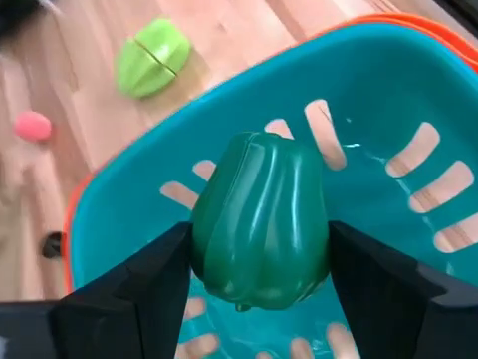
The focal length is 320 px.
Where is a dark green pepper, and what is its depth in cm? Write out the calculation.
Pixel: (259, 223)
Opposite edges: (258, 131), (261, 308)
Size in pixels = √((261 − 258)² + (308 − 131)²) = 177 px
True size ≈ 5.3 cm
Depth = focal length × true size / size in pixels = 320 × 5.3 / 177 = 9.6 cm
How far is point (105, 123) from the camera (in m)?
0.33
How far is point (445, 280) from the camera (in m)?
0.07
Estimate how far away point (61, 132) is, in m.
0.34
